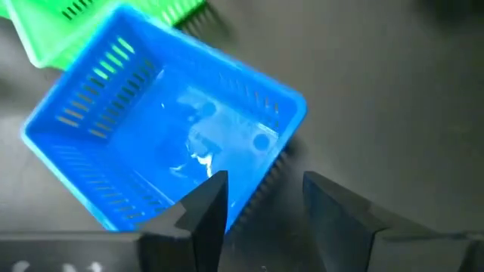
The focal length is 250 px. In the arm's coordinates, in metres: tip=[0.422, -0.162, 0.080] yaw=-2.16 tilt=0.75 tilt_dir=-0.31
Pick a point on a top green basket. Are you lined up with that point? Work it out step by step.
Top green basket: pixel (56, 23)
Going straight down, the gripper lands at: (283, 199)
Gap right in the picture ≈ -0.202 m
Gap up in the picture ≈ 0.165 m
Picture right, in the arm's axes = (cos(yaw), sin(yaw)) = (cos(-2.16), sin(-2.16)) = (-0.556, -0.831)
Picture up, in the arm's axes = (-sin(yaw), cos(yaw)) = (0.831, -0.556)
Move = gap right * picture right + gap up * picture up = -0.202 * (-0.556, -0.831) + 0.165 * (0.831, -0.556) = (0.249, 0.076) m
New position = tip + move = (0.422, -0.162) + (0.249, 0.076) = (0.671, -0.086) m
Length of the move = sqrt(0.249^2 + 0.076^2) = 0.260 m
Lined up (within 0.02 m)? 0.260 >= 0.02, so no
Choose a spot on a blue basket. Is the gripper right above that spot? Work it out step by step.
Blue basket: pixel (159, 114)
Going straight down, the gripper lands at: (283, 199)
Gap right in the picture ≈ -0.099 m
Gap up in the picture ≈ 0.071 m
Picture right, in the arm's axes = (cos(yaw), sin(yaw)) = (cos(-2.16), sin(-2.16)) = (-0.556, -0.831)
Picture up, in the arm's axes = (-sin(yaw), cos(yaw)) = (0.831, -0.556)
Move = gap right * picture right + gap up * picture up = -0.099 * (-0.556, -0.831) + 0.071 * (0.831, -0.556) = (0.114, 0.043) m
New position = tip + move = (0.422, -0.162) + (0.114, 0.043) = (0.536, -0.119) m
Length of the move = sqrt(0.114^2 + 0.043^2) = 0.122 m
Lined up (within 0.02 m)? 0.122 >= 0.02, so no
